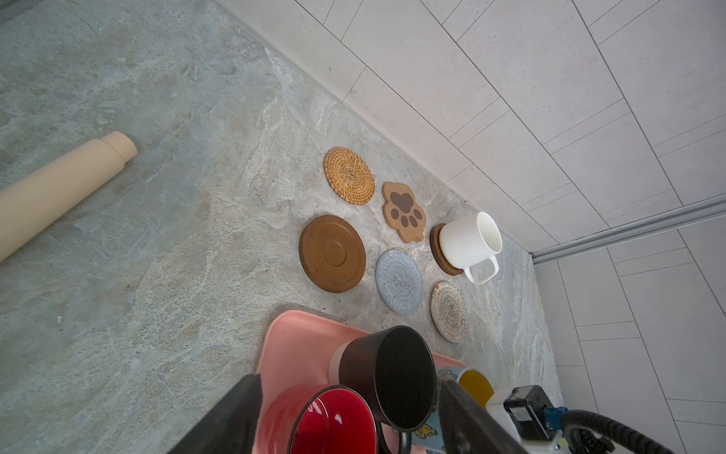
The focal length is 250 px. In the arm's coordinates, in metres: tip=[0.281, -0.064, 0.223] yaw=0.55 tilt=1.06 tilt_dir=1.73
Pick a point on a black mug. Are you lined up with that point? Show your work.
Black mug: pixel (402, 379)
Spot straight below the gripper: (223, 385)
Error right in the picture ~ 0.182 m
Error up in the picture ~ 0.004 m
Picture right, in the arm's axes = (cos(yaw), sin(yaw)) = (cos(0.55), sin(0.55)) = (0.853, 0.523)
Picture up, in the arm's axes = (-sin(yaw), cos(yaw)) = (-0.523, 0.853)
Move = error right * picture right + error up * picture up = 0.182 * (0.853, 0.523) + 0.004 * (-0.523, 0.853) = (0.153, 0.099) m
Target = tip + move = (0.281, -0.064) + (0.153, 0.099) = (0.434, 0.035) m
Length of the move = sqrt(0.153**2 + 0.099**2) = 0.182 m
Lined up (within 0.02 m)? 0.182 >= 0.02, so no
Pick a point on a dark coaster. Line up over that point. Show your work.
Dark coaster: pixel (331, 244)
Spot straight below the gripper: (223, 385)
Error right in the picture ~ 0.110 m
Error up in the picture ~ 0.170 m
Picture right, in the arm's axes = (cos(yaw), sin(yaw)) = (cos(0.55), sin(0.55)) = (0.853, 0.523)
Picture up, in the arm's axes = (-sin(yaw), cos(yaw)) = (-0.523, 0.853)
Move = error right * picture right + error up * picture up = 0.110 * (0.853, 0.523) + 0.170 * (-0.523, 0.853) = (0.005, 0.203) m
Target = tip + move = (0.281, -0.064) + (0.005, 0.203) = (0.286, 0.139) m
Length of the move = sqrt(0.005**2 + 0.203**2) = 0.203 m
Already lined up (within 0.02 m)? 0.203 >= 0.02, so no
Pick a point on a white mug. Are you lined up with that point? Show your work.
White mug: pixel (470, 238)
Spot straight below the gripper: (223, 385)
Error right in the picture ~ 0.367 m
Error up in the picture ~ 0.222 m
Picture right, in the arm's axes = (cos(yaw), sin(yaw)) = (cos(0.55), sin(0.55)) = (0.853, 0.523)
Picture up, in the arm's axes = (-sin(yaw), cos(yaw)) = (-0.523, 0.853)
Move = error right * picture right + error up * picture up = 0.367 * (0.853, 0.523) + 0.222 * (-0.523, 0.853) = (0.197, 0.381) m
Target = tip + move = (0.281, -0.064) + (0.197, 0.381) = (0.478, 0.317) m
Length of the move = sqrt(0.197**2 + 0.381**2) = 0.429 m
Lined up (within 0.02 m)? 0.429 >= 0.02, so no
